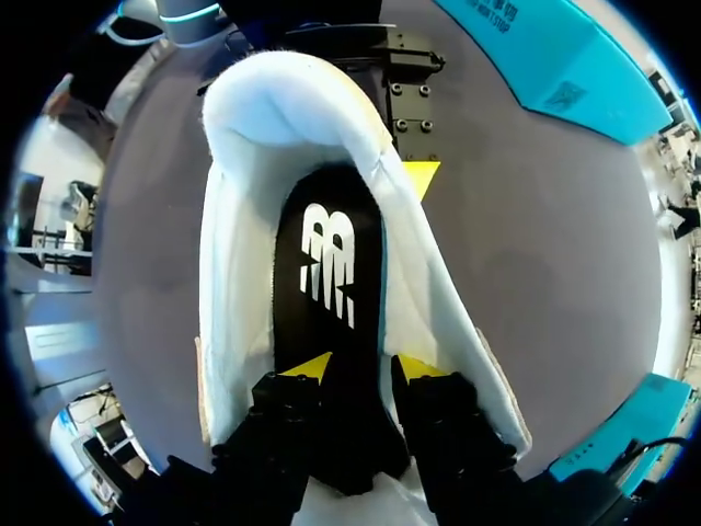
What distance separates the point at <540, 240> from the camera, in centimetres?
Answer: Looks like 14.6 cm.
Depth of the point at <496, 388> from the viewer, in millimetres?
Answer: Estimated at 63 mm.
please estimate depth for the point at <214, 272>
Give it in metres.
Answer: Close to 0.066 m.
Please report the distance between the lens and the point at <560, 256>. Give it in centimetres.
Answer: Somewhere near 14.4 cm.
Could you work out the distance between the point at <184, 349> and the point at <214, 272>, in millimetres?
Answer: It comes to 161 mm.
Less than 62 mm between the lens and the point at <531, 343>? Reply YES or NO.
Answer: NO.
